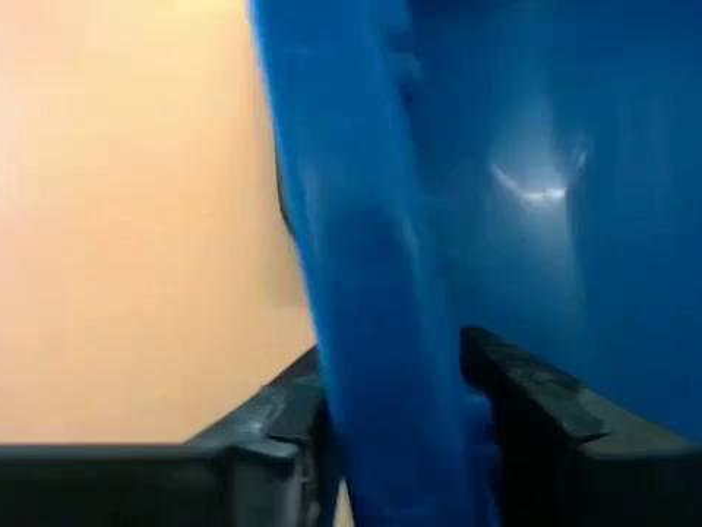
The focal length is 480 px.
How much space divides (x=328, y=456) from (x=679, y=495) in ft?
0.15

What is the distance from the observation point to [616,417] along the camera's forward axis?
63mm

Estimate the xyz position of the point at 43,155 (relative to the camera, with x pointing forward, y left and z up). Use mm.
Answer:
(379, 241, 84)

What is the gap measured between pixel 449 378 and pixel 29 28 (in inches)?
19.98

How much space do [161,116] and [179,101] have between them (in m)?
0.02

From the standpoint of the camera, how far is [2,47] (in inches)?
16.35

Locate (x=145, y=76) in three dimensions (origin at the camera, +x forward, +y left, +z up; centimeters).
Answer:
(40.0, 17.1, 15.5)

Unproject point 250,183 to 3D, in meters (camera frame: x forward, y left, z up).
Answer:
(0.363, 0.076, 0.060)

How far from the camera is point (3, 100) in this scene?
39.9 cm

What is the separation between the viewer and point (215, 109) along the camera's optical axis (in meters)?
0.39

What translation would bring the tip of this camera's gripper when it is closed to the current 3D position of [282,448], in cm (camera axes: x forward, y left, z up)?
(-5.3, 2.2, -0.2)

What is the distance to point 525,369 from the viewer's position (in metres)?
0.08

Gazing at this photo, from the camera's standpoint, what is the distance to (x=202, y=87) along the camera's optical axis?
39.4cm

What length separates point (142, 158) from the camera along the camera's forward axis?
375mm

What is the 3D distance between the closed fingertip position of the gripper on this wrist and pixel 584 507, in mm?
56

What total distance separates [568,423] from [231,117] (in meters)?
0.37

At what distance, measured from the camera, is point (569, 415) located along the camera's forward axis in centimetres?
6.4

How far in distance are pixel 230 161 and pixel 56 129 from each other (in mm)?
147

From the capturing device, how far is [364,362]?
70 mm
